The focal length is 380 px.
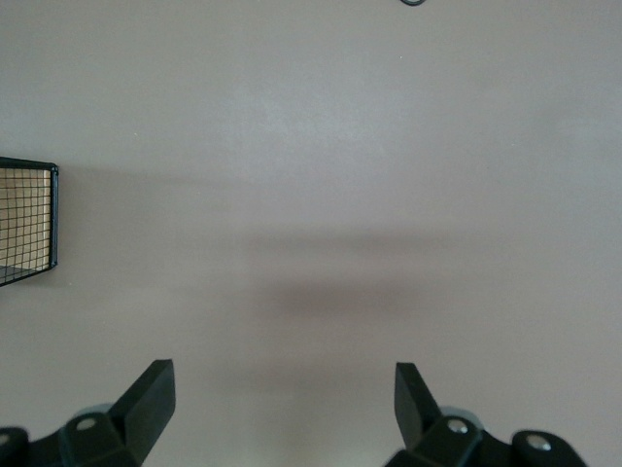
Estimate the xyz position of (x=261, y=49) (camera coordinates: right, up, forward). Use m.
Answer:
(-0.071, 0.256, 0.516)

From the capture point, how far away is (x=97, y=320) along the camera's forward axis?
582mm

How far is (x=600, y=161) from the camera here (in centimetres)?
53.0

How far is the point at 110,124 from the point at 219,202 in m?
0.191

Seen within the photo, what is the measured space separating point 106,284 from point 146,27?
0.377m

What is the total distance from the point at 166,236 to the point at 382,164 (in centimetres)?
33.4

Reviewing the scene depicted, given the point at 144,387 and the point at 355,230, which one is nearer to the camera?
the point at 144,387

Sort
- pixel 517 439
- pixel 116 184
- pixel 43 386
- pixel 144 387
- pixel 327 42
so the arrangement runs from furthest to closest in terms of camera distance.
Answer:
pixel 43 386
pixel 116 184
pixel 327 42
pixel 144 387
pixel 517 439

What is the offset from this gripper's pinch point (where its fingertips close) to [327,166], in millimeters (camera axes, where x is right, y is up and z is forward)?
(30, 157, 375)

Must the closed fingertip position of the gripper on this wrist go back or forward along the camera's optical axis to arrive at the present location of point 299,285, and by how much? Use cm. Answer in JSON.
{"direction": "forward", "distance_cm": 40.3}

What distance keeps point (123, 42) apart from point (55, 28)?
0.095 metres

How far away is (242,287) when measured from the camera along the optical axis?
0.569 meters

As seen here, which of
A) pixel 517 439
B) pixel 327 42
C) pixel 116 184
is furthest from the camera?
pixel 116 184

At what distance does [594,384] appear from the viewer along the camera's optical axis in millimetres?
582

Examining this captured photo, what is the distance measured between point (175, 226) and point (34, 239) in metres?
0.203

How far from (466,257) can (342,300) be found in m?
0.194

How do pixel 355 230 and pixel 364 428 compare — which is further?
pixel 364 428

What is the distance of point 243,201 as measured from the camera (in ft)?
1.802

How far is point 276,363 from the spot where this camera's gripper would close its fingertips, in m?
0.448

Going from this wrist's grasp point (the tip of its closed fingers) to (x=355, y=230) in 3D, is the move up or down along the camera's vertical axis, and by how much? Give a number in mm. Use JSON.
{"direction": "up", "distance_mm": 67}

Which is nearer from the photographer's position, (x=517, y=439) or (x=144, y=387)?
(x=517, y=439)

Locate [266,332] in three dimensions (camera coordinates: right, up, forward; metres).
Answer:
(-0.072, -0.150, 0.579)

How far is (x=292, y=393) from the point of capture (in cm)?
59.5

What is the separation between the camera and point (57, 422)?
610mm

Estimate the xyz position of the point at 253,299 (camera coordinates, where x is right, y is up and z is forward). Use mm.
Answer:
(-92, -97, 572)

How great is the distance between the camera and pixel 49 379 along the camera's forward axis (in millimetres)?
599

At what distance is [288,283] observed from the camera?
1.859 feet
